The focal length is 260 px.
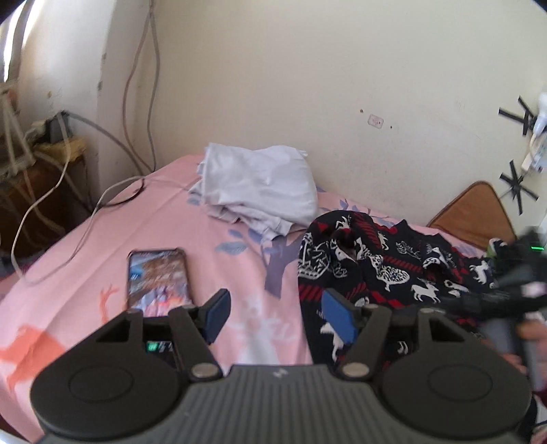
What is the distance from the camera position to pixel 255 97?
0.493 meters

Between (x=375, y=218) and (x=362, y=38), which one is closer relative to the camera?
(x=362, y=38)

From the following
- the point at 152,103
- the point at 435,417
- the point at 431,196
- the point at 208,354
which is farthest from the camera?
the point at 431,196

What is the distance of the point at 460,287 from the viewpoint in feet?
1.279

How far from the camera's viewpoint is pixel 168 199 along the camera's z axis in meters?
0.390

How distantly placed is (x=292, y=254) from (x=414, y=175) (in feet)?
1.309

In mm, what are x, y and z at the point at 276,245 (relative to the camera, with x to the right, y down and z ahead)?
(-6, 16, 376)

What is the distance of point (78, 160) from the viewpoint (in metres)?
0.386

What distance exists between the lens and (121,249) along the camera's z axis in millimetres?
270

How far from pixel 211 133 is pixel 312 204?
298 millimetres

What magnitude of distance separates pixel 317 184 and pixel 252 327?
16.61 inches

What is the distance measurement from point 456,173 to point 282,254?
51.6 cm

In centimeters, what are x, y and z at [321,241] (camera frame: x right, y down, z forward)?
(5.9, 0.9, 36.5)

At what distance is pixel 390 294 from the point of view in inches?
13.35

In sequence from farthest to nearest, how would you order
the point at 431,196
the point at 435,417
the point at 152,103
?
the point at 431,196 > the point at 152,103 > the point at 435,417

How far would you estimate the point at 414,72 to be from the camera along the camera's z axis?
1.371 ft

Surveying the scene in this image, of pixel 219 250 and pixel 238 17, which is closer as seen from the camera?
pixel 219 250

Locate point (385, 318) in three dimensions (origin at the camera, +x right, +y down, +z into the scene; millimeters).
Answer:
(39, 31, 85)

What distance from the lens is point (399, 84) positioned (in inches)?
17.34

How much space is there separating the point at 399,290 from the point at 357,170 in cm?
31.7

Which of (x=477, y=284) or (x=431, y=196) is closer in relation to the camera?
(x=477, y=284)

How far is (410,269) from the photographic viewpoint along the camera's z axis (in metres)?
0.406

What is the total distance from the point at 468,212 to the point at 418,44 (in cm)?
45.7
